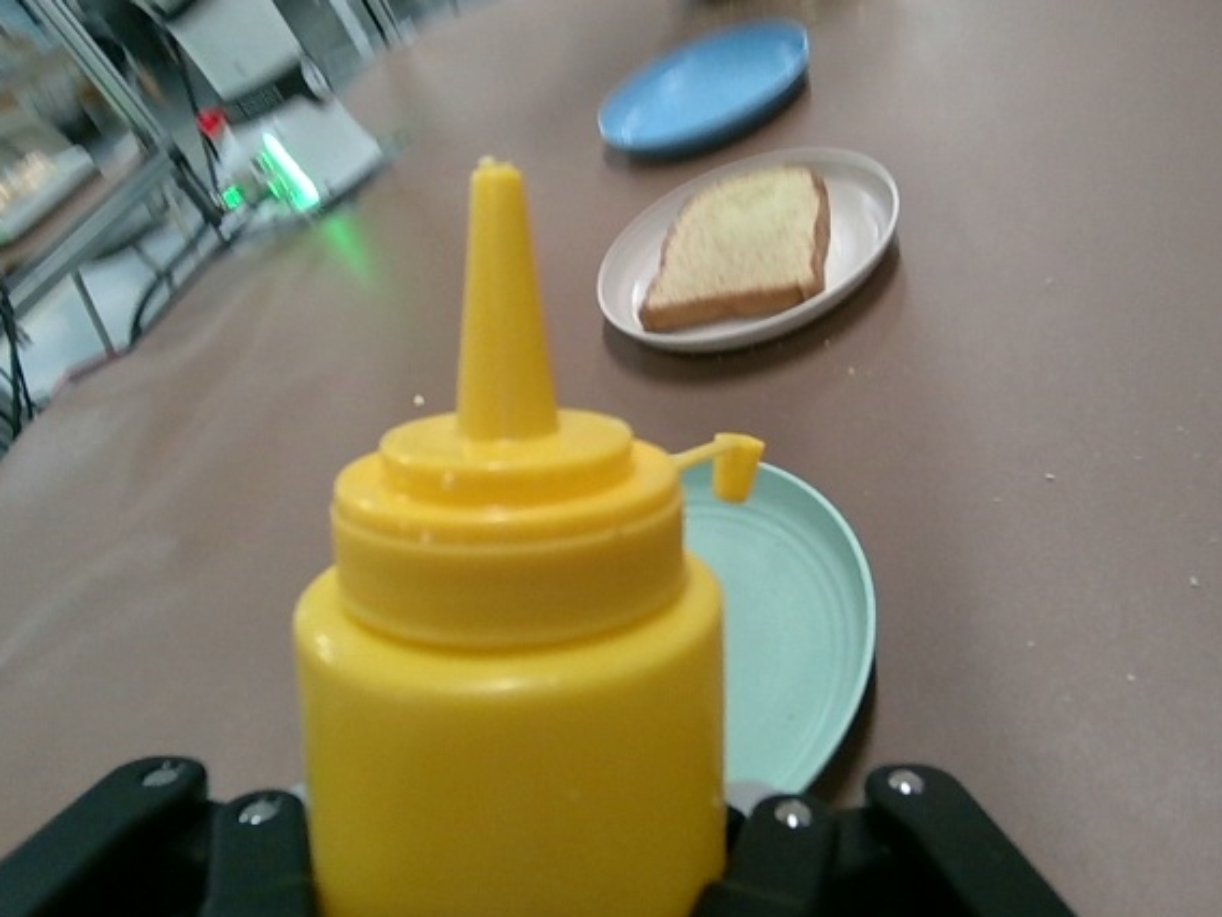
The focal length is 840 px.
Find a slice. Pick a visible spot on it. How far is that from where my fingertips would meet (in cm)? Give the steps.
Where the fingertips would meet: at (559, 735), depth ≈ 16.4 cm
Slice: at (745, 246), depth ≈ 52.9 cm
Ahead = object depth - fingertip depth = 52.9 - 16.4 = 36.5 cm
Right of the fingertips ≈ 9.4 cm
Down from the fingertips ≈ -17.8 cm
Total distance = sqrt(ahead^2 + right^2 + down^2) = sqrt(36.5^2 + 9.4^2 + (-17.8)^2) = 41.7 cm
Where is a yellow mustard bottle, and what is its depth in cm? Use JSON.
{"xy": [510, 631], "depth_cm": 8.2}
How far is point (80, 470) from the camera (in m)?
0.735
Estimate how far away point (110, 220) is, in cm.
168.4
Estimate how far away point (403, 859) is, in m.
0.082
